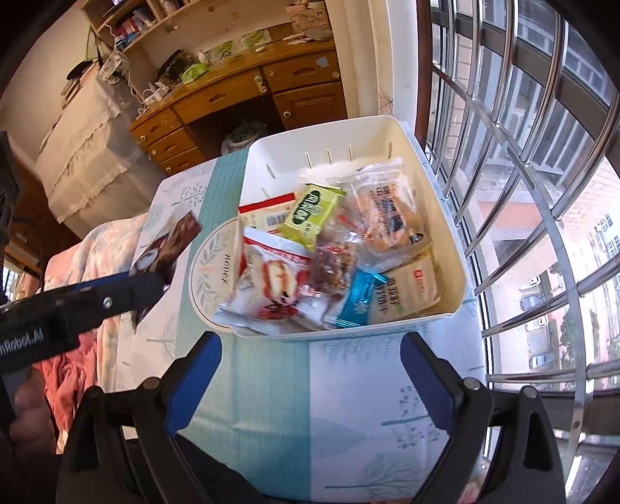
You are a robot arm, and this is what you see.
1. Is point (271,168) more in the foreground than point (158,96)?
Yes
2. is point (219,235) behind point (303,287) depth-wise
Yes
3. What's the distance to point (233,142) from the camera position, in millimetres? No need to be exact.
About 1283 mm
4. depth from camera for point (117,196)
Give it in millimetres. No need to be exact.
About 1219 mm
